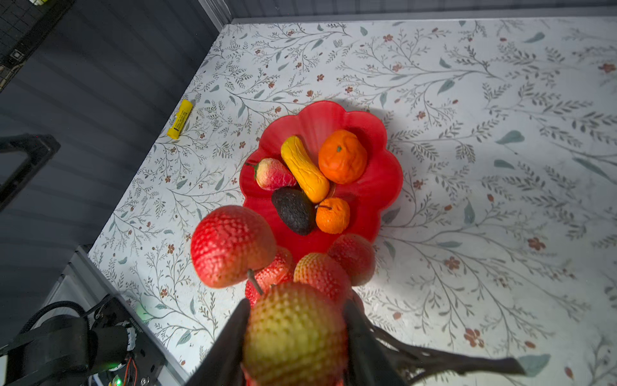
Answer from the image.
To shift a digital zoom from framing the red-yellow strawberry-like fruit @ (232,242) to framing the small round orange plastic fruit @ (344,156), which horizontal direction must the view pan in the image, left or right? right
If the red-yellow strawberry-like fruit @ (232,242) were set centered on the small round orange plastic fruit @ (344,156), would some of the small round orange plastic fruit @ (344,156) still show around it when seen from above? yes
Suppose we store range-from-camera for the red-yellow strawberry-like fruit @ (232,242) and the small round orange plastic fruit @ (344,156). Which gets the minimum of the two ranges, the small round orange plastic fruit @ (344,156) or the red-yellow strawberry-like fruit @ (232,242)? the red-yellow strawberry-like fruit
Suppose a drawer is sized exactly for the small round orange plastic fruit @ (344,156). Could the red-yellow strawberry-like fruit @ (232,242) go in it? yes
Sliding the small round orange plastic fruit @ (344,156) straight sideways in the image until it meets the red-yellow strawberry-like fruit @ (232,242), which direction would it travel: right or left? left
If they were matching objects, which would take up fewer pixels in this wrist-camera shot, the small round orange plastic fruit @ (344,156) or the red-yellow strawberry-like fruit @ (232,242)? the small round orange plastic fruit
